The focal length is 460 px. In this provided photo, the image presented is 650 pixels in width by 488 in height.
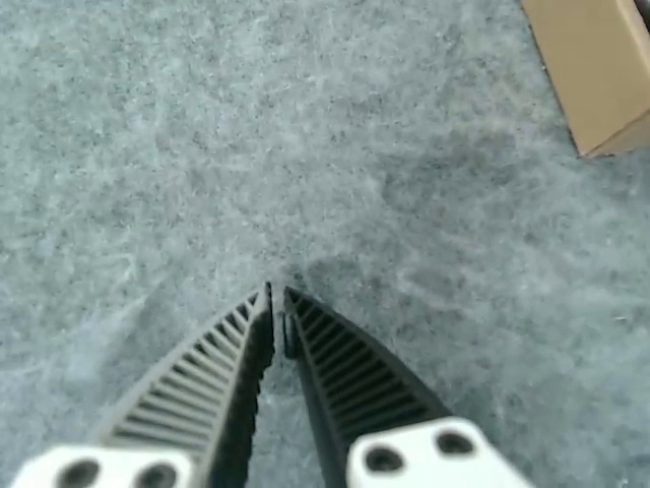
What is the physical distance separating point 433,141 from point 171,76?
0.09 m

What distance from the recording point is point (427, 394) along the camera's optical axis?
0.284ft

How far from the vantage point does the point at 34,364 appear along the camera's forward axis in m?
0.14

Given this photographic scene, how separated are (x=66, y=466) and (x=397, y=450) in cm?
5.1

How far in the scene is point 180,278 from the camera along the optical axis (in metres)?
0.14

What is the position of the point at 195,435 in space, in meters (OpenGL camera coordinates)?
(-0.022, -0.033, -0.080)

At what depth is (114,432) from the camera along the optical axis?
0.267 feet

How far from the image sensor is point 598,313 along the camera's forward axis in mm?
142

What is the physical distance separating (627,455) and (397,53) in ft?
0.48

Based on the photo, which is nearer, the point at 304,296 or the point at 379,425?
the point at 379,425

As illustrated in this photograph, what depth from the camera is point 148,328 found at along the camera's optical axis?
13.9 cm

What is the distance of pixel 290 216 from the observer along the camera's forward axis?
0.480 ft

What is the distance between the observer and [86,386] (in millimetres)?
135

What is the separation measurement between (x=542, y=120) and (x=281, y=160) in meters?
0.09

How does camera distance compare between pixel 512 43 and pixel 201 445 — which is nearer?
pixel 201 445

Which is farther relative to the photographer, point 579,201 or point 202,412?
point 579,201

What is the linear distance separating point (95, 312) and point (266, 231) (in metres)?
0.06

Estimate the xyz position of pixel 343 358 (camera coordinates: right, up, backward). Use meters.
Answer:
(0.004, -0.024, -0.099)

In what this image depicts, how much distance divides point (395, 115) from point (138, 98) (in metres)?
0.09

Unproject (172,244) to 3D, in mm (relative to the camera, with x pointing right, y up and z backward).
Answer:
(-48, 1, -144)

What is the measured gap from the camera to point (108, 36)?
15.8 centimetres
